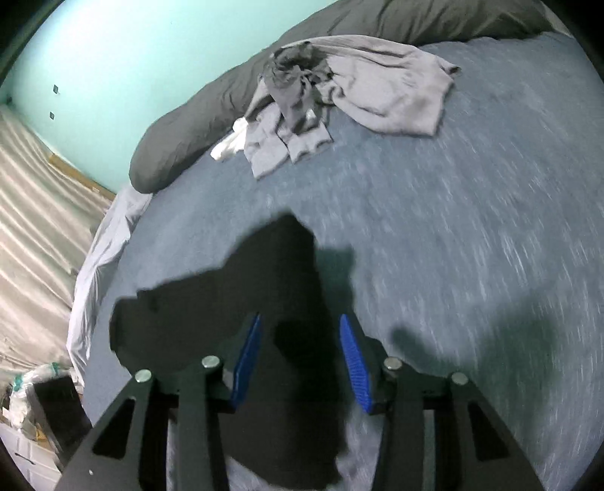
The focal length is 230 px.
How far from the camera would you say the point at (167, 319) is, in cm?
26
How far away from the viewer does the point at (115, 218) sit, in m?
1.03
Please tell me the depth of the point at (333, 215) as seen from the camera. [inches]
10
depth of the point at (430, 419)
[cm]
11
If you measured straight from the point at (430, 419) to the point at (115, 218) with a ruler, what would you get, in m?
1.54
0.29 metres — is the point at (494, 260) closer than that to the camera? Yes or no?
Yes.
